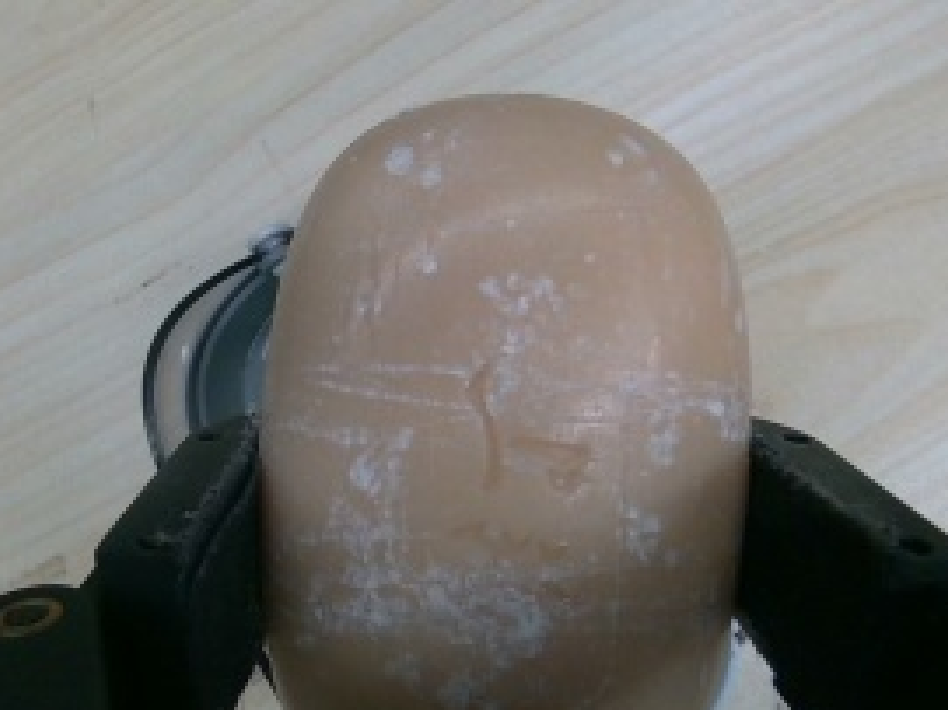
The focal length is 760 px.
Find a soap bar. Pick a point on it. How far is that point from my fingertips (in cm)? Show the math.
Where the fingertips would meet: pixel (491, 470), depth: about 11.4 cm
Soap bar: pixel (505, 400), depth: about 7.4 cm
Ahead = object depth - fingertip depth = 7.4 - 11.4 = -4.0 cm
Right of the fingertips: about -0.2 cm
Down from the fingertips: about -0.9 cm
Straight-line distance = sqrt(ahead^2 + right^2 + down^2) = sqrt((-4.0)^2 + (-0.2)^2 + (-0.9)^2) = 4.1 cm
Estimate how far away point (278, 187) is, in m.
0.20
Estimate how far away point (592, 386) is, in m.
0.07
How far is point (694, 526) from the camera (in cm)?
7.9
